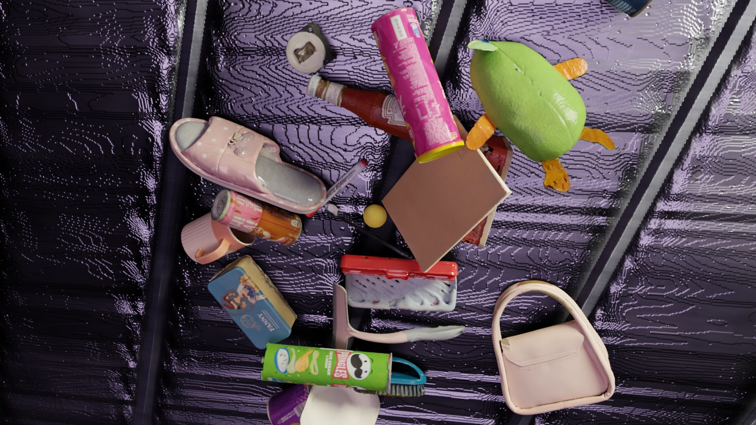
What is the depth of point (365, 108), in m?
0.814
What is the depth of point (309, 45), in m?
0.820
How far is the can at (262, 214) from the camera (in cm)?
91.5
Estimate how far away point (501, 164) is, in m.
0.817
